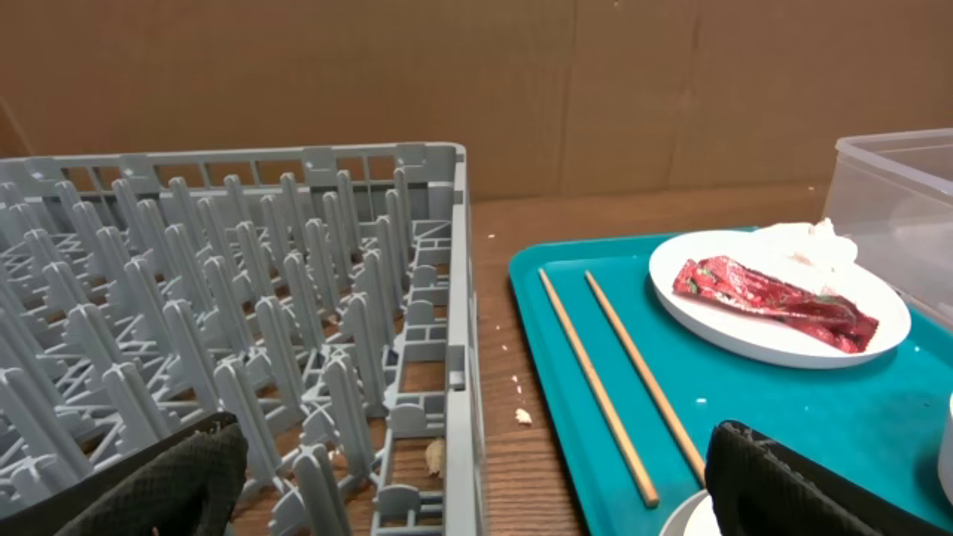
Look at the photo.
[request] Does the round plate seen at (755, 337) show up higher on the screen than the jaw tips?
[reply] yes
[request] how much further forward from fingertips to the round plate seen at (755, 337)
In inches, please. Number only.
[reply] 9.1
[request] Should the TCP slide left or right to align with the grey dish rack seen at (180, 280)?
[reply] left
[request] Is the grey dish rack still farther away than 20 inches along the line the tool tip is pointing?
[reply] no
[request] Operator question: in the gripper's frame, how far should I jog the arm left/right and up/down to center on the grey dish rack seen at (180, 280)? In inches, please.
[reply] left 9.7; down 4.4
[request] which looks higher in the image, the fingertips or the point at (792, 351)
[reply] the point at (792, 351)
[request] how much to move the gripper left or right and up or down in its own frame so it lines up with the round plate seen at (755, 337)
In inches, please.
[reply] right 8.2; down 5.2
